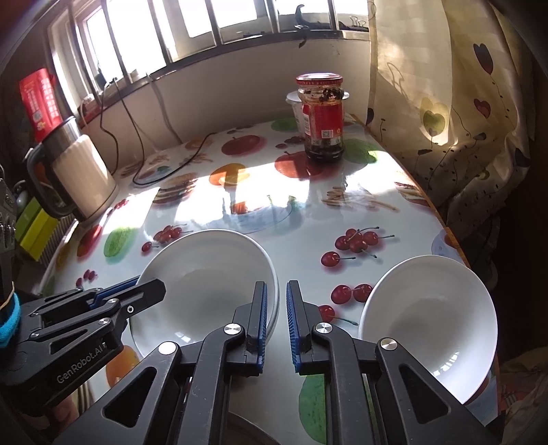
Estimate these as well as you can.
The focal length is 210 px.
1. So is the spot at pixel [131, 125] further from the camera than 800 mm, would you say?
No
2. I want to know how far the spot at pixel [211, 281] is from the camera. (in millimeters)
158 mm
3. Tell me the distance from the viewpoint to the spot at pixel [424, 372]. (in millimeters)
45 mm
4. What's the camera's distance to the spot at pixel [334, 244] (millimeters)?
212 mm
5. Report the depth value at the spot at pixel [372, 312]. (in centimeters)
11.2 cm
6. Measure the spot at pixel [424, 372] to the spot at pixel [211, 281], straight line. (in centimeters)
15.0 cm
